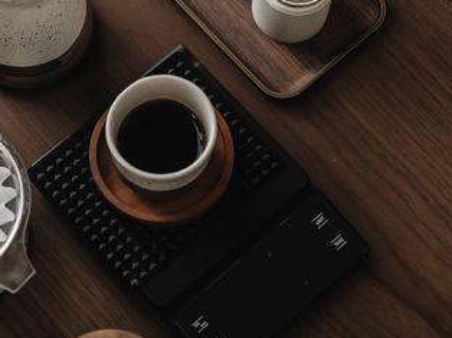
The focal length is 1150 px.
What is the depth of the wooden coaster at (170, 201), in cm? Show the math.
Opposite edges: (89, 165), (233, 165)
Actual size ≈ 11.1 cm
Size in the image = 233 − 89 = 144 px
Depth = focal length × actual size / size in the image = 1150 × 11.1 / 144 = 88.6 cm
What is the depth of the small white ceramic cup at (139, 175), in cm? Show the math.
Opposite edges: (160, 74), (160, 193)
Actual size ≈ 8.8 cm
Size in the image = 193 − 74 = 119 px
Depth = focal length × actual size / size in the image = 1150 × 8.8 / 119 = 85.0 cm
